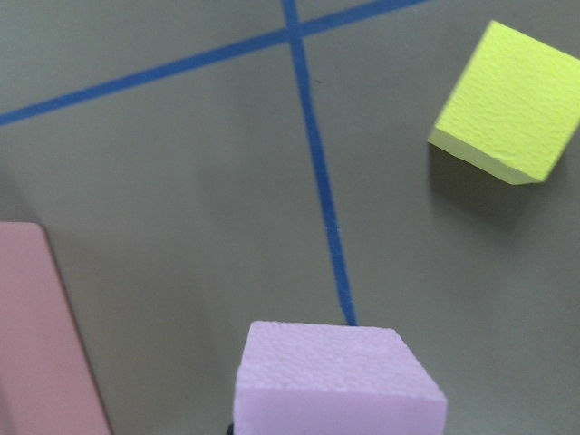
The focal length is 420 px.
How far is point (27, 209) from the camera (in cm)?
39.5
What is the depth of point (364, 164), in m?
0.31
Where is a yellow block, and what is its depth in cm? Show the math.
Position in the image: (508, 120)
Endpoints: (483, 170), (546, 45)
Apparent size = sqrt((546 - 483)^2 + (170 - 45)^2) = 140 px
Actual size: about 7.7 cm
Distance from the camera = focal length * actual size / apparent size = 420 * 7.7 / 140 = 23.1 cm
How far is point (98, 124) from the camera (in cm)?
36.7
